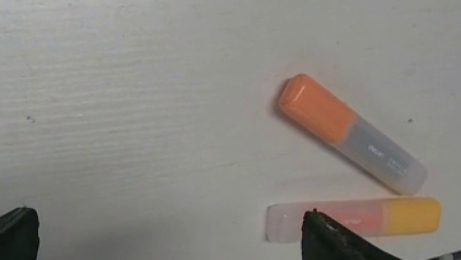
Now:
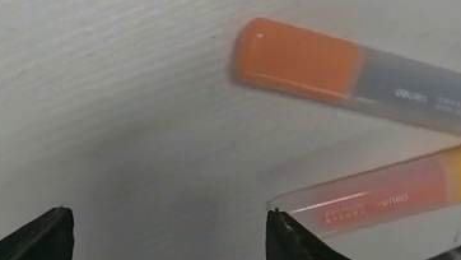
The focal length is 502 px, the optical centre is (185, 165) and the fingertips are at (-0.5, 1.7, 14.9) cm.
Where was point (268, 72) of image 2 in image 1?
[302, 109]
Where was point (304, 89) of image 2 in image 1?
[319, 128]
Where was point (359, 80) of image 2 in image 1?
[350, 133]
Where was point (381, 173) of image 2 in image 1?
[344, 202]
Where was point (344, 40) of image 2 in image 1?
[346, 104]
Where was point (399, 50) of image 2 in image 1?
[368, 124]
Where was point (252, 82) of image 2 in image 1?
[289, 114]
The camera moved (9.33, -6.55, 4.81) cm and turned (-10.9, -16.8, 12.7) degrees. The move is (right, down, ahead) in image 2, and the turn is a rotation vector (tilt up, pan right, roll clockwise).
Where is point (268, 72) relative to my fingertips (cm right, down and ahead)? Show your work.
Match in image 1: (302, 109)
Lens distortion: small
Corrected for the turn = (302, 109) rotated by (10.9, 16.8, -12.7) degrees = (453, -52)
Parallax in x = 453 − 268 = 185 px
Pixels from centre = 453 − 185 = 268 px
Depth = (focal length × move right − pixels from centre × move ahead) / parallax = (502 × 9.33 − 268 × 4.81) / 185 = (4683.66 − 1289.08) / 185 = 3394.58 / 185 = 18.3 cm
Right of the camera = (x − centre x) × depth / focal length = (268 − 185) × 18.3 / 502 = 3.0 cm
Down from the camera = (y − centre y) × depth / focal length = (72 − 165) × 18.3 / 502 = -3.4 cm
Offset = (right, down, depth) − fingertips = (3.0, -3.4, 18.3) − (-0.5, 1.7, 14.9) = (3.5, -5.1, 3.4) cm
Between the fingers? no
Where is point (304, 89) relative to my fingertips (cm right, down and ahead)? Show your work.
Match in image 1: (319, 128)
Lens distortion: small
Corrected for the turn = (319, 128) rotated by (10.9, 16.8, -12.7) degrees = (479, -35)
Parallax in x = 479 − 304 = 175 px
Pixels from centre = 479 − 185 = 294 px
Depth = (focal length × move right − pixels from centre × move ahead) / parallax = (502 × 9.33 − 294 × 4.81) / 175 = (4683.66 − 1414.14) / 175 = 3269.52 / 175 = 18.7 cm
Right of the camera = (x − centre x) × depth / focal length = (304 − 185) × 18.7 / 502 = 4.4 cm
Down from the camera = (y − centre y) × depth / focal length = (89 − 165) × 18.7 / 502 = -2.8 cm
Offset = (right, down, depth) − fingertips = (4.4, -2.8, 18.7) − (-0.5, 1.7, 14.9) = (4.9, -4.5, 3.8) cm
Between the fingers? no
